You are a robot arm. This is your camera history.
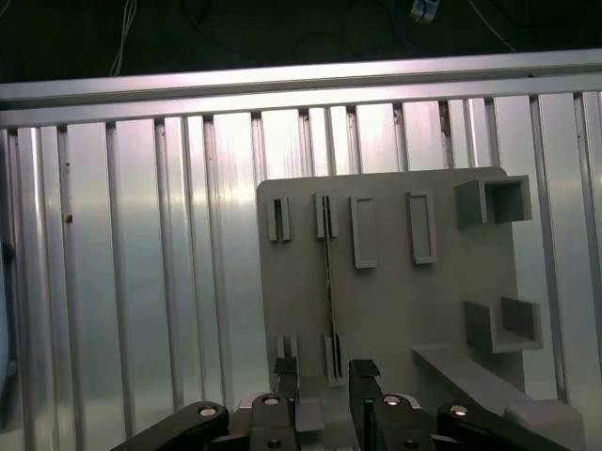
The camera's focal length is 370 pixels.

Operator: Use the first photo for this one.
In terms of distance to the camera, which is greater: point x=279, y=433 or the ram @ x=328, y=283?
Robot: The ram @ x=328, y=283.
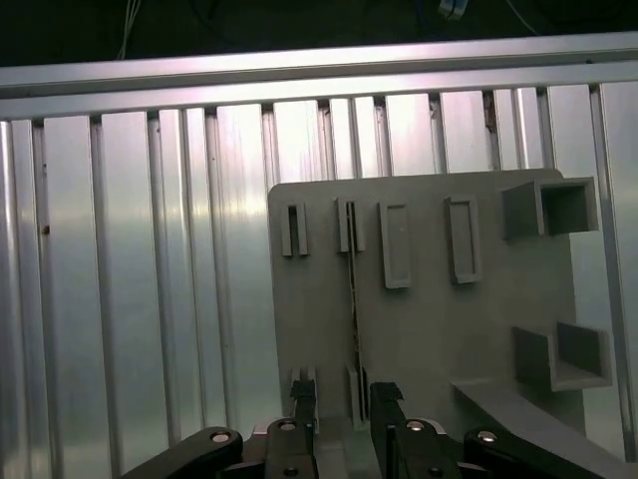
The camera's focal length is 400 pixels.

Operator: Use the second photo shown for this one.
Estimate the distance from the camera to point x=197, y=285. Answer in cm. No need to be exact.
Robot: 27cm.
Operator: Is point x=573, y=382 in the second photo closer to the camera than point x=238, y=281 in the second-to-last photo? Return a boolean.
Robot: True
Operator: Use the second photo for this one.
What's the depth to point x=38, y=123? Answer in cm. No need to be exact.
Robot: 28cm.
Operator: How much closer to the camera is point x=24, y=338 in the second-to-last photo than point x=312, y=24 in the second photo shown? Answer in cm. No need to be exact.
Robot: 83cm.
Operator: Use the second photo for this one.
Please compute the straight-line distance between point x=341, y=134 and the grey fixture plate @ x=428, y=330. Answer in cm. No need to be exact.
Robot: 15cm.
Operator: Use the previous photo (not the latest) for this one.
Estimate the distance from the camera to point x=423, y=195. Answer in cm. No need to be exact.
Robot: 29cm.
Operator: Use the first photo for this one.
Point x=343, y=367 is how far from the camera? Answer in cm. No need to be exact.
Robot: 28cm.
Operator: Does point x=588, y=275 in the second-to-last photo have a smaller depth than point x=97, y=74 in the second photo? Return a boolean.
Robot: False
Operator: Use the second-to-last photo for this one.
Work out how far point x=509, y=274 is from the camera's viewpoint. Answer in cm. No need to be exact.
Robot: 30cm.
